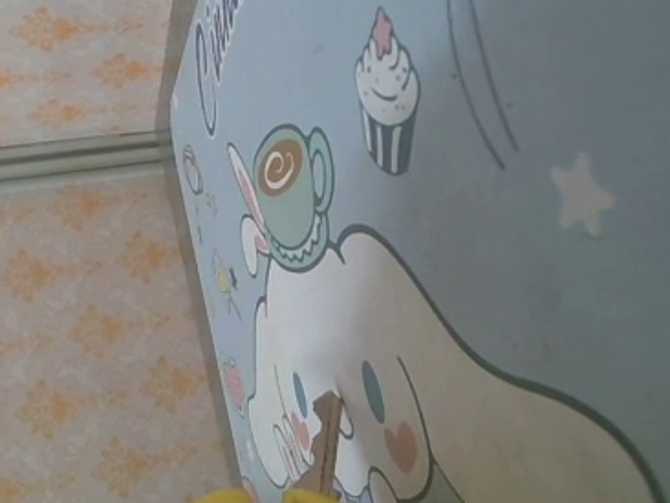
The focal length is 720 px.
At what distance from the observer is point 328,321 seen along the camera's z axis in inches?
4.99

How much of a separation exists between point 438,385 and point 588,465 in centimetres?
2.6

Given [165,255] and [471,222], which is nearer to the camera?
[471,222]

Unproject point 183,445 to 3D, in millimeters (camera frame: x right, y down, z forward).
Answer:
(-154, 198, 717)

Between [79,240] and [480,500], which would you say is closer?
[480,500]

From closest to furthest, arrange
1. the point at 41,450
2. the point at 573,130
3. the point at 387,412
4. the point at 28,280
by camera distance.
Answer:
the point at 573,130
the point at 387,412
the point at 41,450
the point at 28,280

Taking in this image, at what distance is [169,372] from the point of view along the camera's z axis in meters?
0.736

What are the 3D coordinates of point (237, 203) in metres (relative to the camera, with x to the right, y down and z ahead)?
(-0.024, -0.011, 0.170)

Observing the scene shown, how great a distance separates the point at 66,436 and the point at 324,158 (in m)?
0.659

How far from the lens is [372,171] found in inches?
4.10

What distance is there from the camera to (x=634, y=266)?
0.206 feet

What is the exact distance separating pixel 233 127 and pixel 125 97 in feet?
1.909

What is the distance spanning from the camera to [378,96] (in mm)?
99

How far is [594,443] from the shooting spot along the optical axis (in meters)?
0.070

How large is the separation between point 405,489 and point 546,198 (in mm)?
55

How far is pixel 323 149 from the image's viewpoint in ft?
0.389

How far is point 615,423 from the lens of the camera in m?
0.067

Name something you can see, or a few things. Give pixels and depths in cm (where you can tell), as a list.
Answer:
- glossy lid (601, 101): 6.4 cm
- key (326, 445)
